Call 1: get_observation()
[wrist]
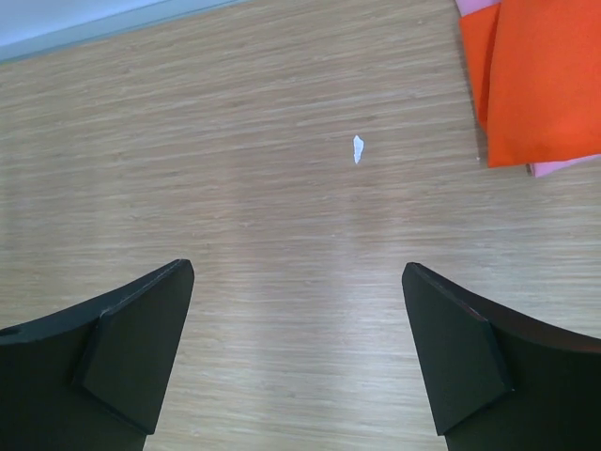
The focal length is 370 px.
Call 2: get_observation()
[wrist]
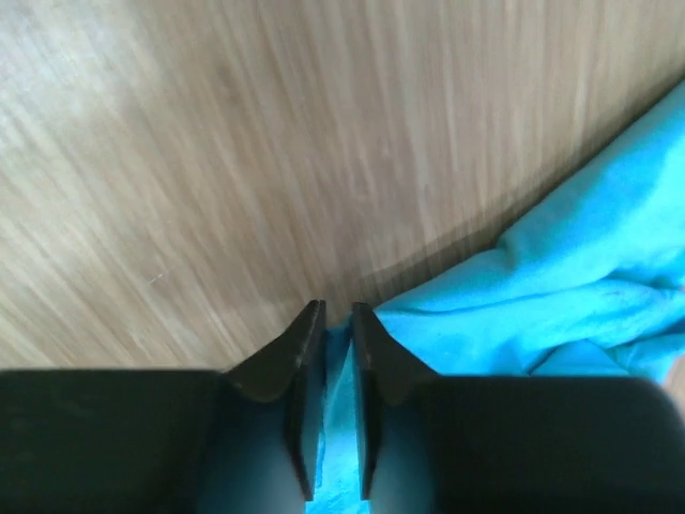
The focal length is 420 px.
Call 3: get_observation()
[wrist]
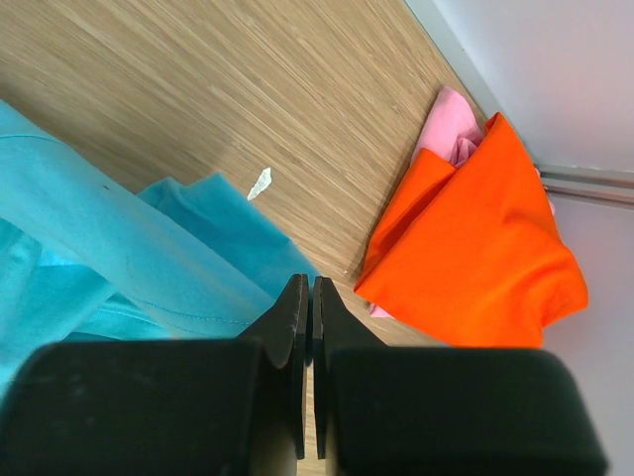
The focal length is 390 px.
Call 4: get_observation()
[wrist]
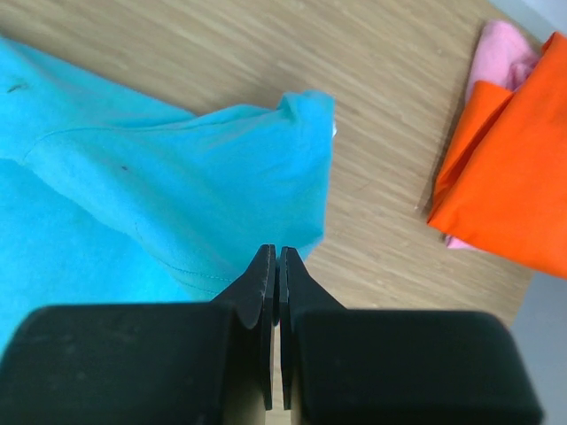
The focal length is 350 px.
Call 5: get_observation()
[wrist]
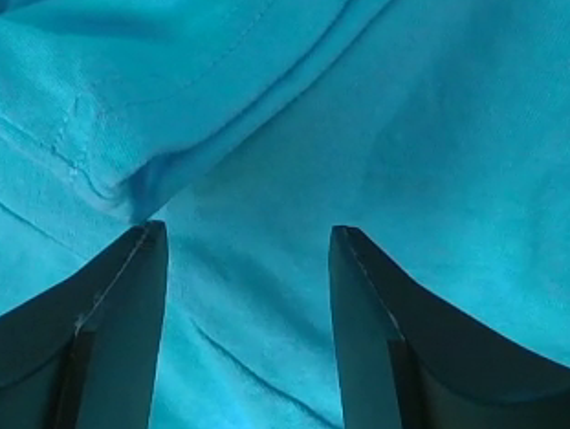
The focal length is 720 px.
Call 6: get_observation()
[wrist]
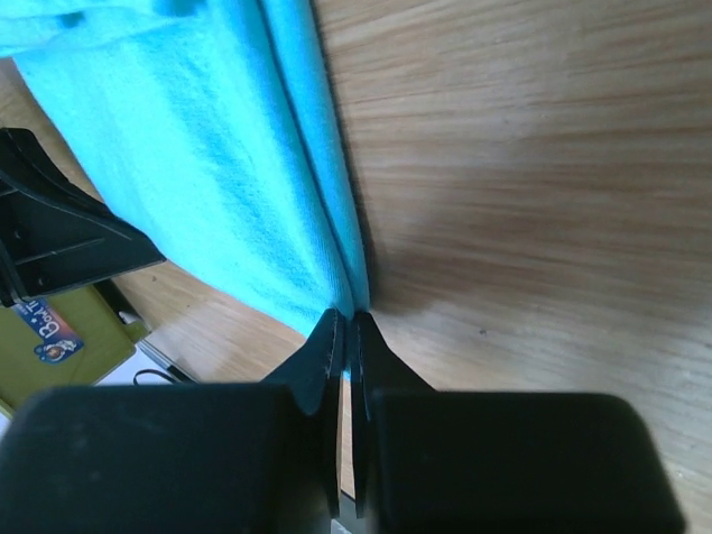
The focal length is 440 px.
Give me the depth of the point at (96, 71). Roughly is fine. 173 millimeters.
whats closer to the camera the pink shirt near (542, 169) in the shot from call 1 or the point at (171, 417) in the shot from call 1 The pink shirt near (542, 169) in the shot from call 1.
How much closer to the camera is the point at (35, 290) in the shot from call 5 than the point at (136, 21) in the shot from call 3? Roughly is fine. 52 millimeters.
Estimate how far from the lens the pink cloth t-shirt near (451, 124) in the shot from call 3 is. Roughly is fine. 353 millimeters.
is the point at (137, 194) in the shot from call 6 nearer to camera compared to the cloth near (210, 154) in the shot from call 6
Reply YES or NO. NO.
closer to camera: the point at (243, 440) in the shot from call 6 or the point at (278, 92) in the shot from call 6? The point at (243, 440) in the shot from call 6.
